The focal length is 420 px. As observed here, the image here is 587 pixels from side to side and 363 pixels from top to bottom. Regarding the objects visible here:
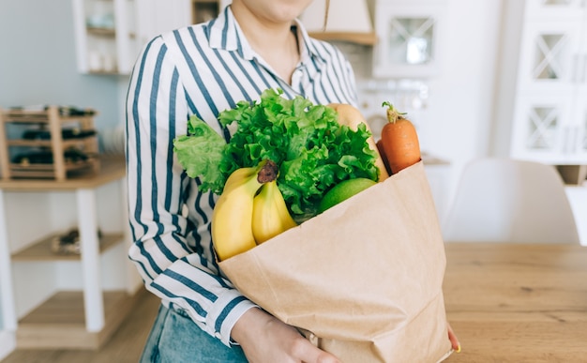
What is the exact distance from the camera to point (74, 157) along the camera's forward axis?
1.94 metres

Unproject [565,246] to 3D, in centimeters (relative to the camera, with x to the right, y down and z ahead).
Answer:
(74, 18, 115)

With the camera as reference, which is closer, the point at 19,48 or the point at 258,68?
the point at 258,68

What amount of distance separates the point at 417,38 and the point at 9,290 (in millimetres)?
2811

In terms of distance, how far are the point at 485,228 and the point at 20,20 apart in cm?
225

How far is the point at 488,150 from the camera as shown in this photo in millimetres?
3320

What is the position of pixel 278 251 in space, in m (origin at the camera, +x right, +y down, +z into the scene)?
(-0.02, 0.07, 0.43)

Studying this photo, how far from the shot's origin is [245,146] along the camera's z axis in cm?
53

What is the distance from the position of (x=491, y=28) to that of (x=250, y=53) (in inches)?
118

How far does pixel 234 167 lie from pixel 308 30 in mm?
2407

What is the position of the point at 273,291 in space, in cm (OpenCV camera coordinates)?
(-2, 12, 45)

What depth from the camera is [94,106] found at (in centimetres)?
275

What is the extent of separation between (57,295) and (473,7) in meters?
3.35

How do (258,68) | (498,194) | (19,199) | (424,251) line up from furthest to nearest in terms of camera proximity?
1. (19,199)
2. (498,194)
3. (258,68)
4. (424,251)

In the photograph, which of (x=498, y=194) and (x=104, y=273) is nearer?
(x=498, y=194)

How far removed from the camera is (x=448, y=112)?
330cm

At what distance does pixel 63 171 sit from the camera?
1854mm

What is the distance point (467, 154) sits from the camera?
3.34m

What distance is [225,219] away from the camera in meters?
0.45

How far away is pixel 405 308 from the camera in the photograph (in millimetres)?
466

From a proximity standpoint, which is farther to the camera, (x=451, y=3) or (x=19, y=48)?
(x=451, y=3)

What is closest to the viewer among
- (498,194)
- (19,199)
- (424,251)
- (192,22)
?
(424,251)

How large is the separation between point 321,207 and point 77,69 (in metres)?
2.51
